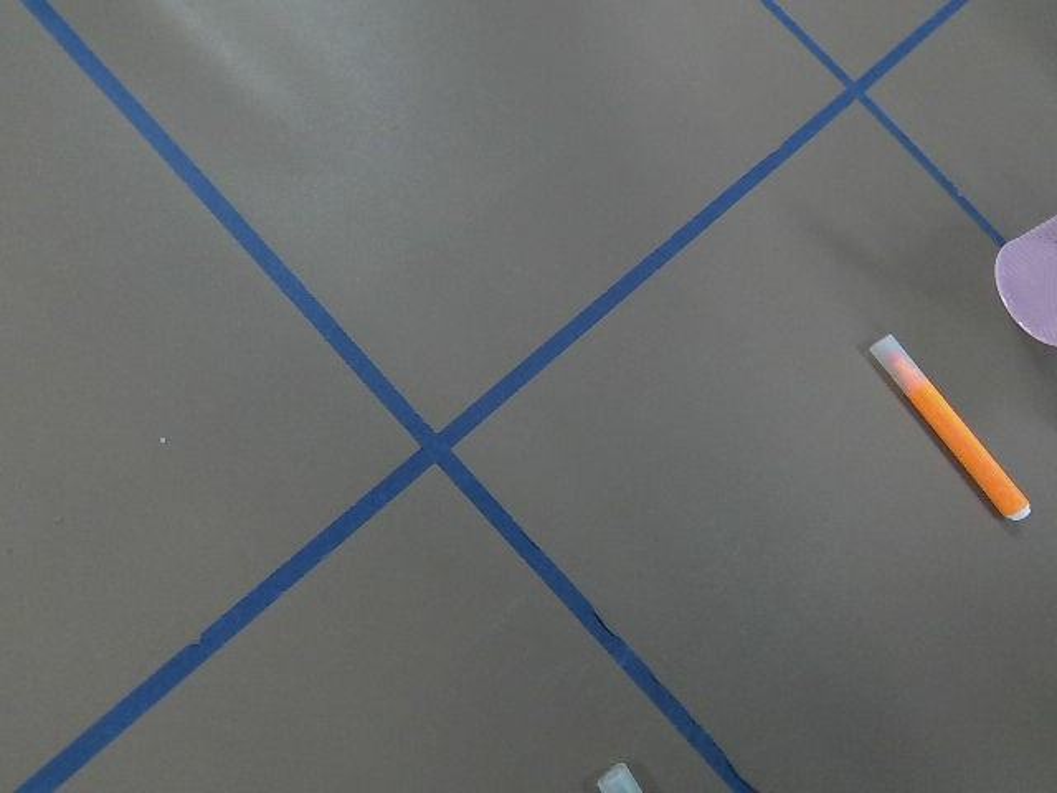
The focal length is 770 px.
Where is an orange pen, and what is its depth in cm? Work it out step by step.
Location: (1011, 503)
Opposite edges: (879, 341), (1023, 517)
Span in pixels = √((1023 - 879)² + (517 - 341)²) = 227 px
True span ≈ 13.5 cm
Distance = focal length × true span / span in pixels = 770 × 13.5 / 227 = 45.8 cm
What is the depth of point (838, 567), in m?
0.42
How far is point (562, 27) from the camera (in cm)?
48.5
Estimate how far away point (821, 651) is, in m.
0.40
